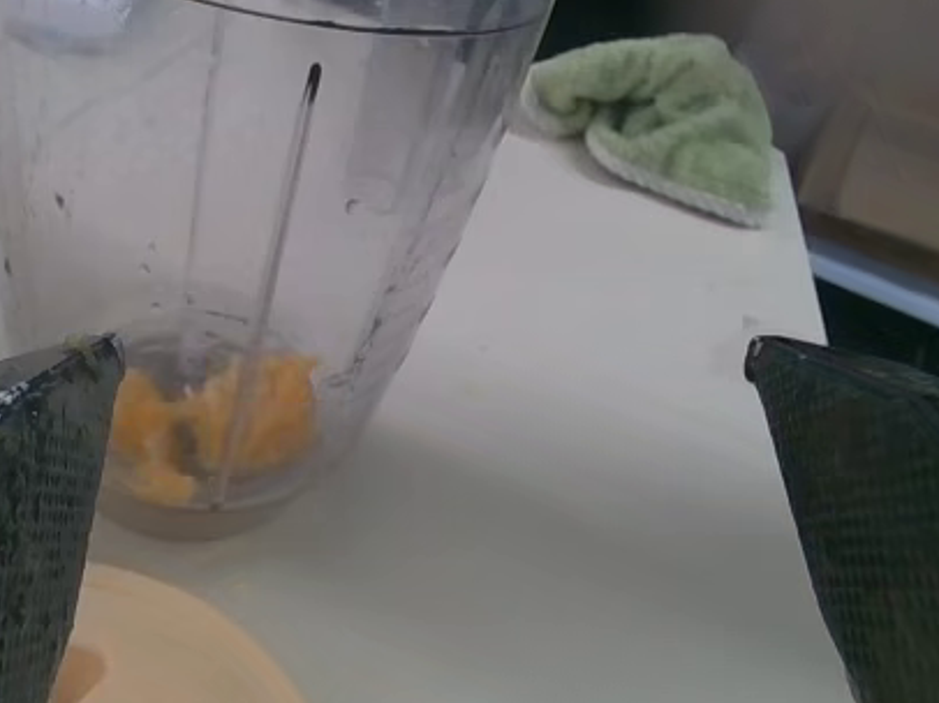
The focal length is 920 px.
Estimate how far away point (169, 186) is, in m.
0.17
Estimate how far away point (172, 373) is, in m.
0.21
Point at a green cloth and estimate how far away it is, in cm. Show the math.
Pixel: (669, 112)
Edges: (634, 184), (686, 36)
Span in pixels = sqrt((686 - 634)^2 + (184 - 36)^2) = 157 px
True span ≈ 8.5 cm
Depth = focal length * true span / span in pixels = 920 * 8.5 / 157 = 49.8 cm
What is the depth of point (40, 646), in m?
0.07
